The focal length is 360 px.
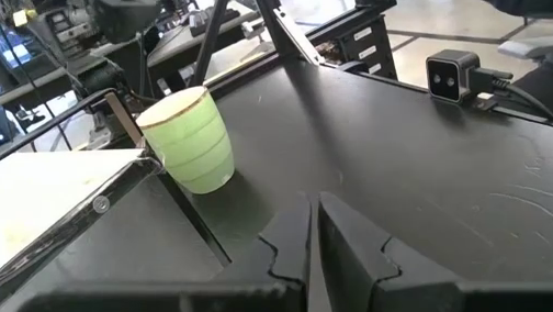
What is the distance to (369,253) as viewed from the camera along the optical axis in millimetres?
68

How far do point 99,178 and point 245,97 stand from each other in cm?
48.9

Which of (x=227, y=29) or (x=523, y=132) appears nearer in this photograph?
(x=523, y=132)

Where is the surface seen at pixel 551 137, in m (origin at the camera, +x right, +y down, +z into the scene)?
(0.216, -0.014, 0.273)

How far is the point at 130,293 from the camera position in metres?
0.035

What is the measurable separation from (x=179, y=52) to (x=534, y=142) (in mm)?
990

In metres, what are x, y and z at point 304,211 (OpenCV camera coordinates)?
(0.007, 0.014, 0.089)

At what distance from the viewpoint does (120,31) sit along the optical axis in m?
0.431

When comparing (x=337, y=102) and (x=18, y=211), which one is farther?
(x=337, y=102)

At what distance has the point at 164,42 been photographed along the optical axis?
124.3 cm

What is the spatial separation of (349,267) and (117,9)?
1.464ft

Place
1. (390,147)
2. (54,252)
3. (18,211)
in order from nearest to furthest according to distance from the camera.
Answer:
1. (54,252)
2. (18,211)
3. (390,147)

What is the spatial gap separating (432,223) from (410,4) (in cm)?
410.3

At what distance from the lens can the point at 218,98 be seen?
69.5 cm

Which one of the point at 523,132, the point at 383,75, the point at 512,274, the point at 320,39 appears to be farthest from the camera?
the point at 383,75

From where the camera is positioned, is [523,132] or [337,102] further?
[337,102]

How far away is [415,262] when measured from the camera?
65 millimetres

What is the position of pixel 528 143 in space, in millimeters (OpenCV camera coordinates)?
(201, -10, 278)

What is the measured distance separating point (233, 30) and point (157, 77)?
27.2cm

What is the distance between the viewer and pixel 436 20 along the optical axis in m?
3.085

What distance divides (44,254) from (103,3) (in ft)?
1.218

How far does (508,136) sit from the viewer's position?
0.293 meters

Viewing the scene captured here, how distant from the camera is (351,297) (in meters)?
0.073
